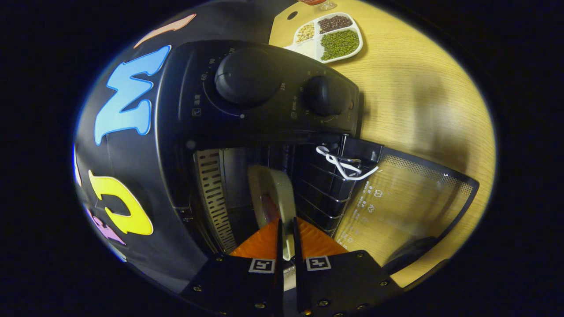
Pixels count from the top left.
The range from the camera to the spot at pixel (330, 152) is 12 centimetres.
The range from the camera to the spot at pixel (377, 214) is 13 centimetres.
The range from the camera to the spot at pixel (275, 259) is 7 centimetres.
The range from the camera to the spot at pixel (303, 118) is 10 centimetres.
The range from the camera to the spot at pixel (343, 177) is 11 centimetres.
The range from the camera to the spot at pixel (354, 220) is 17 centimetres.
